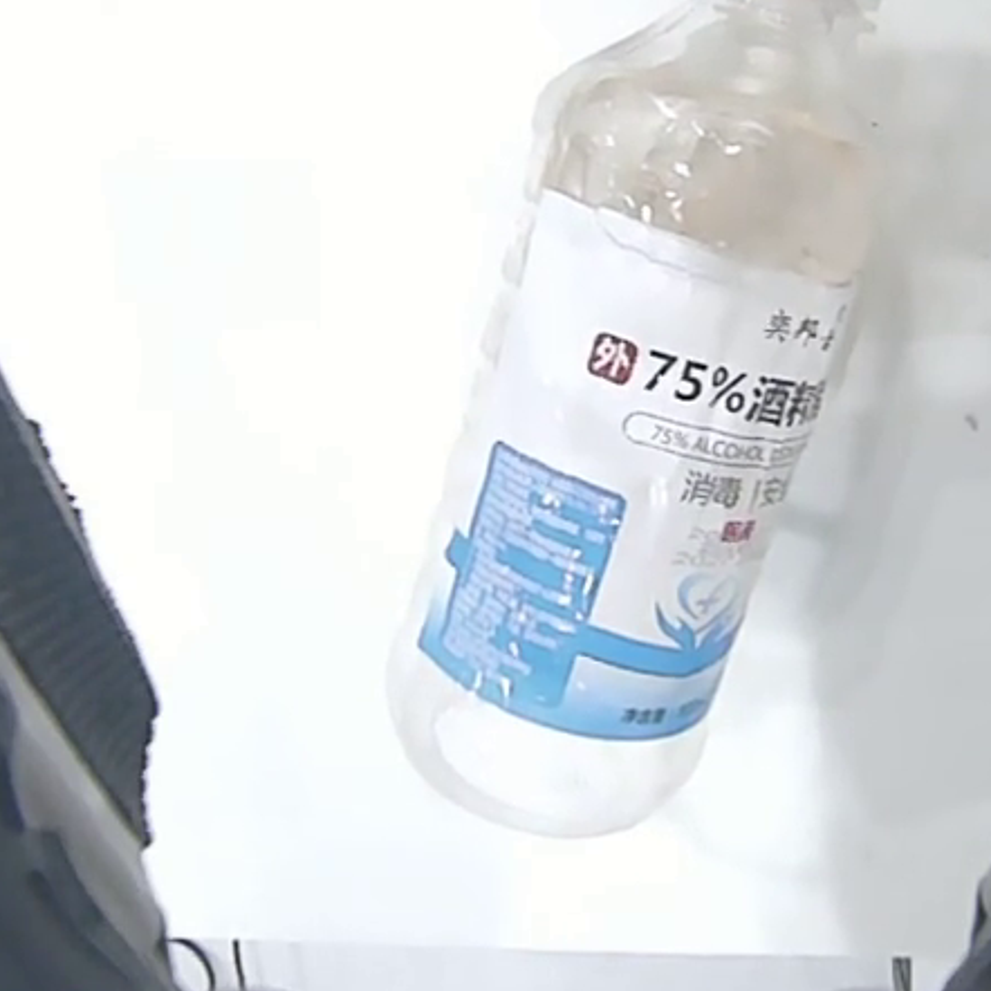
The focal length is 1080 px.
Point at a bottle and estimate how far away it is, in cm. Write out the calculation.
Pixel: (667, 328)
Edge pixels: (503, 295), (830, 382)
Size in the image = sqrt((830 - 503)**2 + (382 - 295)**2) = 338 px
Physical size ~ 5.7 cm
Depth = focal length * physical size / size in the image = 1080 * 5.7 / 338 = 18.2 cm
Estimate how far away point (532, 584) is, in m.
0.184
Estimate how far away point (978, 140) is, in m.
0.214
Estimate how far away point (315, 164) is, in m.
0.238
